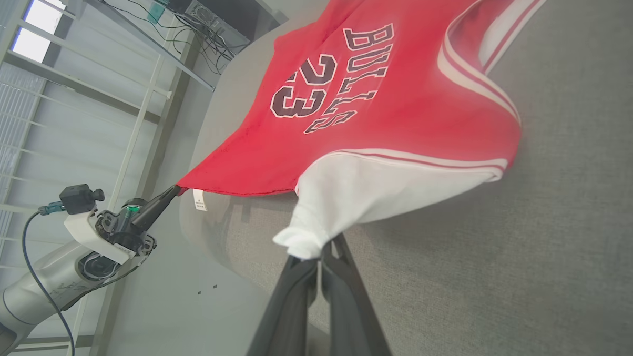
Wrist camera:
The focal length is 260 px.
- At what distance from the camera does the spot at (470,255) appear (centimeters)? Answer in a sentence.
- Looking through the camera, the spot at (470,255) is about 18.2 centimeters away.
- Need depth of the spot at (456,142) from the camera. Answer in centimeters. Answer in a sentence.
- The depth of the spot at (456,142) is 18.1 centimeters.
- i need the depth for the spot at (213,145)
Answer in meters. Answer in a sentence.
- From the lens, the spot at (213,145) is about 0.527 meters away.
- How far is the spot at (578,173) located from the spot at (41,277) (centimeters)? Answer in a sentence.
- The direct distance between the spot at (578,173) and the spot at (41,277) works out to 59.1 centimeters.
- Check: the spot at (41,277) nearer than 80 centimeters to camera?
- Yes.
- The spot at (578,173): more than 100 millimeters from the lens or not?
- Yes.
